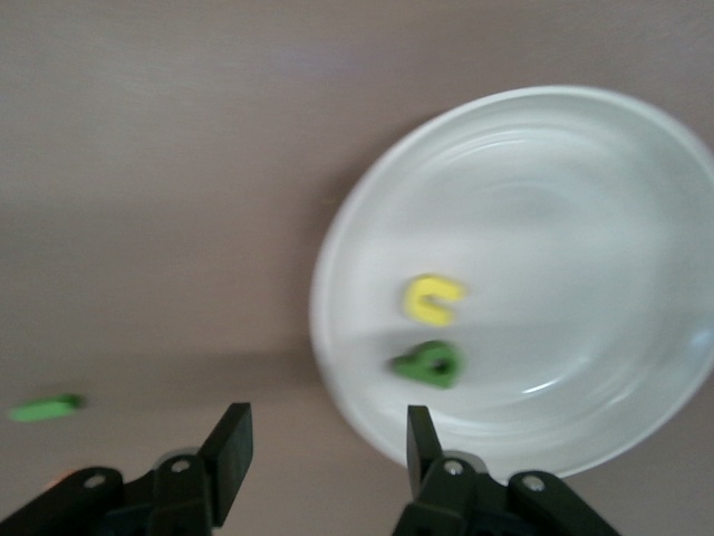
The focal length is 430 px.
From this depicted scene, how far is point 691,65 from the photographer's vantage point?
0.20 meters

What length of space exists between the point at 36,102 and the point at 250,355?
157 mm

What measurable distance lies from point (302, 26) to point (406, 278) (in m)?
0.12

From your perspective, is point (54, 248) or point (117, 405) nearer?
point (54, 248)

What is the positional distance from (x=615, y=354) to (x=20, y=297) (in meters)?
0.32

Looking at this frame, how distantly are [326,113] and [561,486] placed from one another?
0.17 m

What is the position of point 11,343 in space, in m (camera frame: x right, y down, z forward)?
(-0.188, 0.040, 0.231)

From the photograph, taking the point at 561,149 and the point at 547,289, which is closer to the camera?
the point at 561,149

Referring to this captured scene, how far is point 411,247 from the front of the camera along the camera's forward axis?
21.3cm

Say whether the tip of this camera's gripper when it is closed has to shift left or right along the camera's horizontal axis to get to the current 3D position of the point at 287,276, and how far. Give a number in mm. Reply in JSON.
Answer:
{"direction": "left", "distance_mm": 26}

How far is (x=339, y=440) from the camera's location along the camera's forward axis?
9.92 inches

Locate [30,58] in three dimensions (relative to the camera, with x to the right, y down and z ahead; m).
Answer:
(-0.147, -0.094, 0.191)

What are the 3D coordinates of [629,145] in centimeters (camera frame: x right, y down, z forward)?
(12.0, -5.5, 19.0)

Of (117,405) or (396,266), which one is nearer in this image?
(396,266)

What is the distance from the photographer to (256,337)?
0.23m

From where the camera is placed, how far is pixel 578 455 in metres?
0.23

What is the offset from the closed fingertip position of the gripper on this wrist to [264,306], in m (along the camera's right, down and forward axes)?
(-0.039, -0.041, 0.062)

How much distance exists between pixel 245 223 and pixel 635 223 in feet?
0.63

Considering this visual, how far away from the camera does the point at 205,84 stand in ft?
0.64

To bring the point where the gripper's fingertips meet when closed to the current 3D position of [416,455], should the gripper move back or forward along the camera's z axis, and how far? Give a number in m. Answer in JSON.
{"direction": "back", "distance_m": 0.038}

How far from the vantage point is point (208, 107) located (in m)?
0.20

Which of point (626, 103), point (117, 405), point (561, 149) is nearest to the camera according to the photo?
point (626, 103)

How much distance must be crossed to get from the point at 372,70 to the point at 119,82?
0.11 m

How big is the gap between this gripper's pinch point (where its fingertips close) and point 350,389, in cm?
5.3

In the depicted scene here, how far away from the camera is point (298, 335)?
0.23 metres

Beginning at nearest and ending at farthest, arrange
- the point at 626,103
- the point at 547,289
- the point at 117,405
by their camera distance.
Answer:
the point at 626,103, the point at 547,289, the point at 117,405

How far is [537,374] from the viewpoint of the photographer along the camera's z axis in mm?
236
